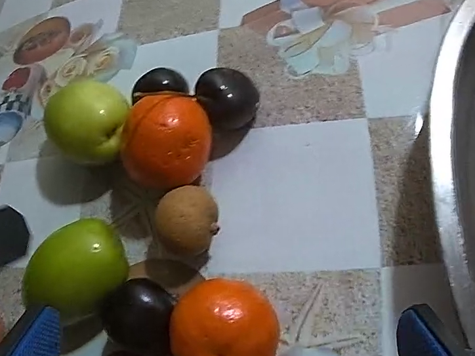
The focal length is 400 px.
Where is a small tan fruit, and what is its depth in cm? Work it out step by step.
Pixel: (186, 213)
Edges: (186, 185), (186, 255)
Size in pixels = 255 - 185 = 70 px
Actual size: about 2.5 cm
Depth = focal length * actual size / size in pixels = 400 * 2.5 / 70 = 14.3 cm
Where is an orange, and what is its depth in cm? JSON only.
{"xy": [222, 322], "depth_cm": 11.7}
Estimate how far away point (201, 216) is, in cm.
14.3
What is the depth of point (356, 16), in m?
0.17
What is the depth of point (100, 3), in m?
0.23
